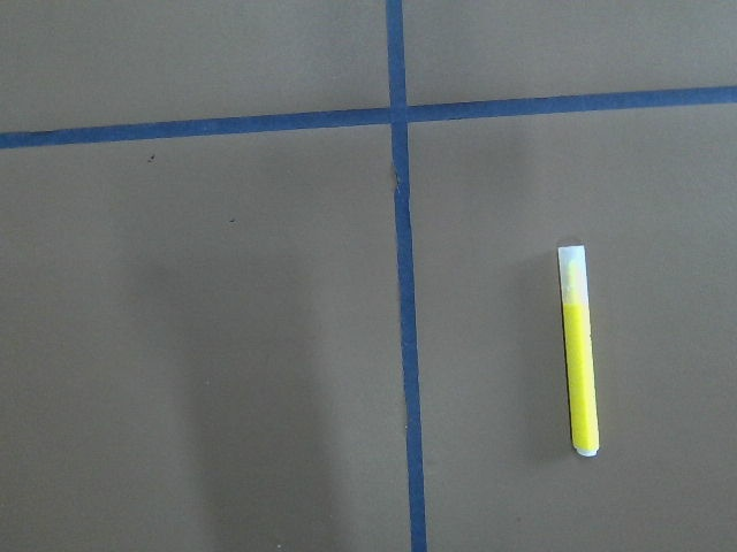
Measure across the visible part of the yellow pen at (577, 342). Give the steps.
Real size ≈ 13.3 cm
Edges: (571, 246), (586, 455)
Size in pixels = √((586 - 571)² + (455 - 246)²) = 210 px
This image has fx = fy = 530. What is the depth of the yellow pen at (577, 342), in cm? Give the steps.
Depth = focal length × real size / size in pixels = 530 × 13.3 / 210 = 33.6 cm
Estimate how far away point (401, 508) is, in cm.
35.1
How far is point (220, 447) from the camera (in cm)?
35.2
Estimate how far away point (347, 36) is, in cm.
33.2
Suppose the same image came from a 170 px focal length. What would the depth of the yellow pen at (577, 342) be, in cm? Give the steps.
Depth = focal length × real size / size in pixels = 170 × 13.3 / 210 = 10.8 cm
